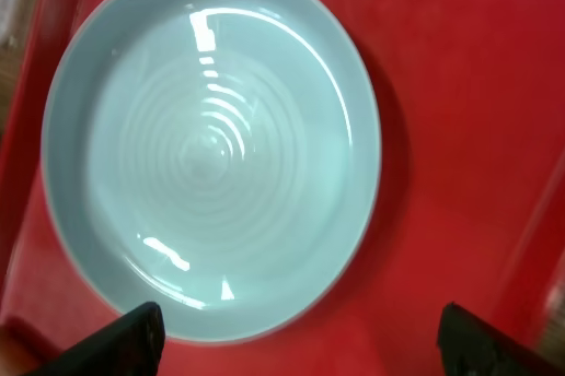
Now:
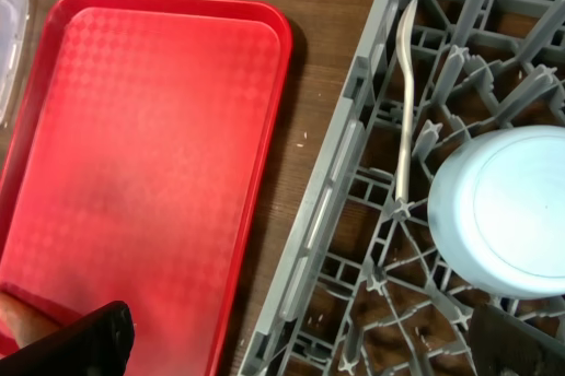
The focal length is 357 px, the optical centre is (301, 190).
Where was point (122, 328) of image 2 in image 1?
on the gripper
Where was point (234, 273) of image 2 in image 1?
out of view
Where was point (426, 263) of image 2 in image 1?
out of view
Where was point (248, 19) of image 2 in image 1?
out of view
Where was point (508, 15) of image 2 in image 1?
out of view
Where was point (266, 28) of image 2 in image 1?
out of view
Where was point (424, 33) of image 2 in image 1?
out of view
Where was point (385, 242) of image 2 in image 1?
out of view
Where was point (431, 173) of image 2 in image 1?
out of view
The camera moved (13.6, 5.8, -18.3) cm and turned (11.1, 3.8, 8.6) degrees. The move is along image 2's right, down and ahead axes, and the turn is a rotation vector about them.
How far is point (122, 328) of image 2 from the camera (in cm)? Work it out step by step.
Match in image 1: it moves with the camera, so can't triangulate
Depth: about 9.0 cm
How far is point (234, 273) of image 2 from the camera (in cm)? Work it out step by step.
Match in image 1: out of view, so can't triangulate
Depth: about 31.9 cm
